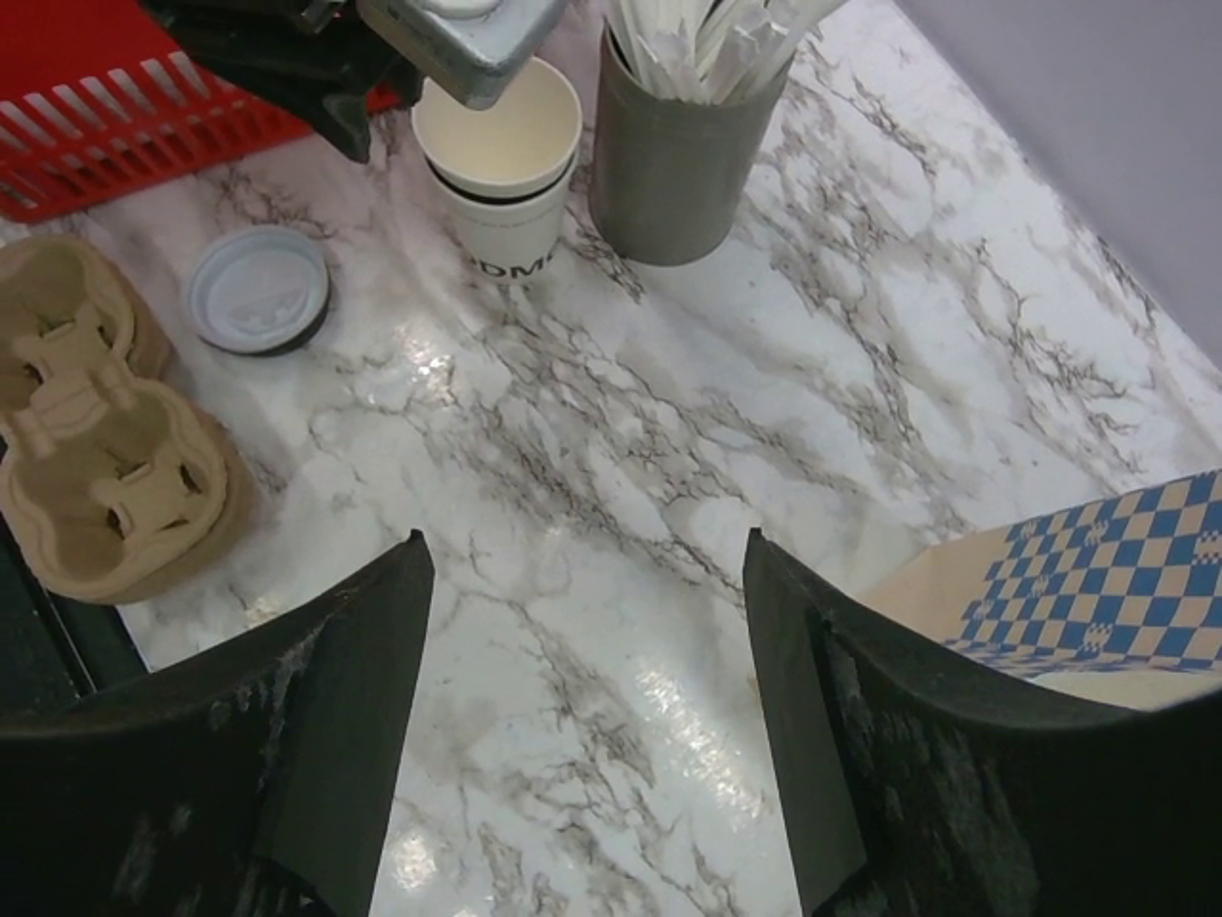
Q1. closest to cam between the white lid at (x=260, y=285) and the blue checkered paper bag at (x=1096, y=587)? Use a full sentence.
A1. Between the white lid at (x=260, y=285) and the blue checkered paper bag at (x=1096, y=587), the lens is nearest to the blue checkered paper bag.

Q2. Quick check: width of the white lid at (x=260, y=285)? Use a full sentence.
A2. The white lid at (x=260, y=285) measures 0.089 m across.

Q3. How far from the white lid at (x=260, y=285) is the blue checkered paper bag at (x=1096, y=587)? Use a full sentence.
A3. Taking depth into account, the blue checkered paper bag at (x=1096, y=587) and the white lid at (x=260, y=285) are 0.495 m apart.

